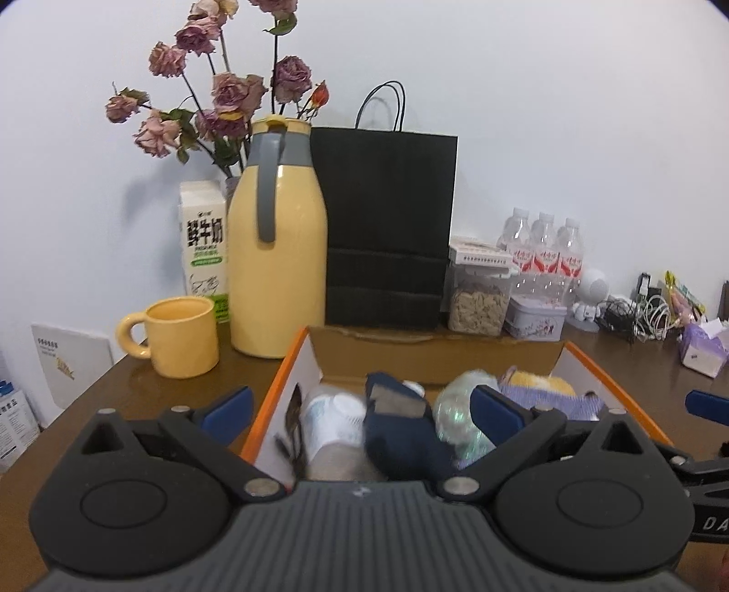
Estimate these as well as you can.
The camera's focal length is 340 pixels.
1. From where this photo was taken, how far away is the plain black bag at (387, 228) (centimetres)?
53.6 centimeters.
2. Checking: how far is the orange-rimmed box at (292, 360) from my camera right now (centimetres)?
30.7 centimeters.
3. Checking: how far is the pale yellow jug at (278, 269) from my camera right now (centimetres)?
40.8 centimeters.
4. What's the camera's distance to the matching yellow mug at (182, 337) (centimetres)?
35.9 centimeters.
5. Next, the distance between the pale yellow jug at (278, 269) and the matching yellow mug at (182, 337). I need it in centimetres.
14.4 centimeters.
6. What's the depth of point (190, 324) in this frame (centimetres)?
36.1 centimeters.
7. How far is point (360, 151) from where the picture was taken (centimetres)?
50.8 centimeters.
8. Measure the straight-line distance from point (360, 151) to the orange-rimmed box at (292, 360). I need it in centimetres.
36.3 centimeters.
